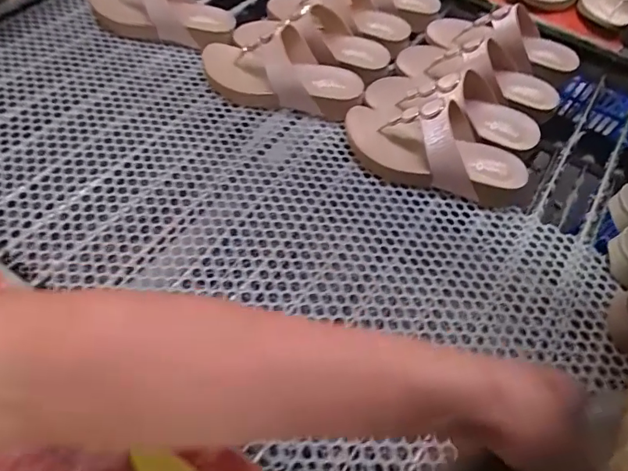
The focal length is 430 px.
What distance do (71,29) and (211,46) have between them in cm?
22.0

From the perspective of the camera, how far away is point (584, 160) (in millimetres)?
847

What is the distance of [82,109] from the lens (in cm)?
57.9

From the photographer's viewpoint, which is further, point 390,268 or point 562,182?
point 562,182

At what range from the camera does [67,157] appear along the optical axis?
1.744ft

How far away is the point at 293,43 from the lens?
0.607 metres

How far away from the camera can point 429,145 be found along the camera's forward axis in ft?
1.712

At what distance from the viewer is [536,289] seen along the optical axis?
48.4 centimetres

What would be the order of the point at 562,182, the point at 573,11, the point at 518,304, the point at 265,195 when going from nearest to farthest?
the point at 518,304, the point at 265,195, the point at 573,11, the point at 562,182

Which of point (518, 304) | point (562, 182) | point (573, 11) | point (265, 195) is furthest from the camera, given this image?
point (562, 182)

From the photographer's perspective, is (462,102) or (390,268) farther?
(462,102)

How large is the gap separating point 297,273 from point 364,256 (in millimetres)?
80

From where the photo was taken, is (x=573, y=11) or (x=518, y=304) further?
(x=573, y=11)

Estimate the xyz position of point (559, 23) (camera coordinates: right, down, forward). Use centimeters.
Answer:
(40.9, -35.4, 72.3)

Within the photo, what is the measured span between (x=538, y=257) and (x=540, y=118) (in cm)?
22.3

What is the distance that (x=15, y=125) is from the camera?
555mm

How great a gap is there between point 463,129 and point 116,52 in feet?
1.680

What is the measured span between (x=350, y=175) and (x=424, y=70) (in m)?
0.226

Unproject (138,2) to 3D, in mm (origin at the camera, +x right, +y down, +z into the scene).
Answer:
(-283, -375, 696)

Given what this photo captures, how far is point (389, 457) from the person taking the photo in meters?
0.381

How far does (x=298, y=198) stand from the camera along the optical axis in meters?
0.531

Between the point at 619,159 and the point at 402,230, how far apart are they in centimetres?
35.0

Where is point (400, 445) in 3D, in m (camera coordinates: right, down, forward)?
(0.077, 0.188, 0.388)
